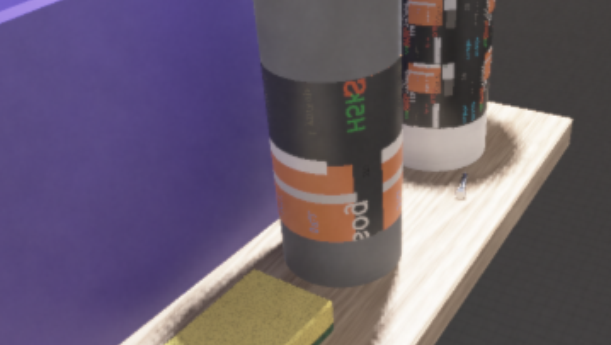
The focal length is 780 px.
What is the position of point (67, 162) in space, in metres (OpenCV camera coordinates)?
(-0.129, -0.005, 0.432)

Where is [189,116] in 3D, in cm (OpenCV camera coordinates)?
(-7.2, -3.5, 49.9)

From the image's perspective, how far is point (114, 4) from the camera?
43.1cm

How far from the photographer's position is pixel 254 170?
568 millimetres

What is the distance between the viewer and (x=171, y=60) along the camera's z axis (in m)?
0.47

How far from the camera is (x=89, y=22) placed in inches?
16.58

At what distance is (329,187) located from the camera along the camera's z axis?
490 millimetres

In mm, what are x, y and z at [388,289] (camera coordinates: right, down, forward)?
(58, 81, 527)

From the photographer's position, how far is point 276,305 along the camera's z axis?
48.6cm

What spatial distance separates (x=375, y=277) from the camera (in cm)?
53.5

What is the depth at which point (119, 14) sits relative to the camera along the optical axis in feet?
1.43

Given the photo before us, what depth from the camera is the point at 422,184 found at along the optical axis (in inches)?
25.05
